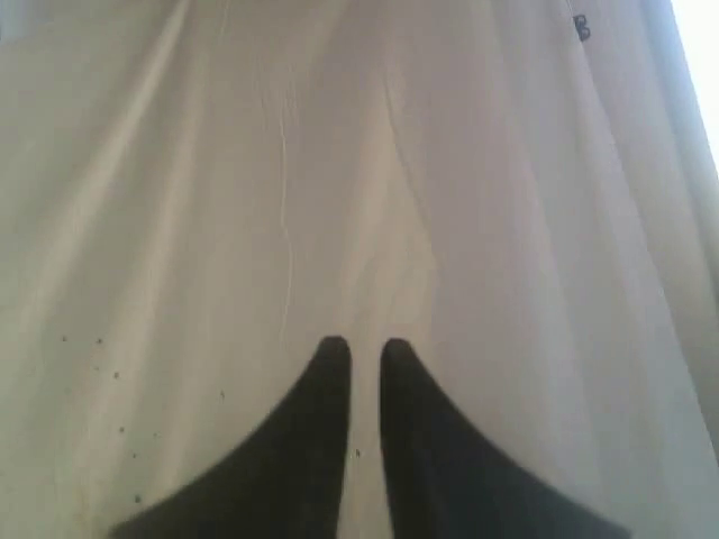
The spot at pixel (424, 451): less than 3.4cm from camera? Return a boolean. false
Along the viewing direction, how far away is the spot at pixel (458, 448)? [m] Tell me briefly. The estimated depth of the spot at pixel (458, 448) from the camera is 0.076m.
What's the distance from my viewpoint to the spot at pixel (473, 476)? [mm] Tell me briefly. The spot at pixel (473, 476) appears at a camera distance of 69mm.
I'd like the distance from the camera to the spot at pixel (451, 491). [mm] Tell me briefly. The distance between the lens and the spot at pixel (451, 491) is 65mm.
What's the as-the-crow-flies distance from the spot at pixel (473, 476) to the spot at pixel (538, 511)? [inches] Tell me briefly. The spot at pixel (473, 476) and the spot at pixel (538, 511) are 0.4in apart.
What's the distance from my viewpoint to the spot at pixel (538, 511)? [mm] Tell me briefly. Looking through the camera, the spot at pixel (538, 511) is about 61mm away.
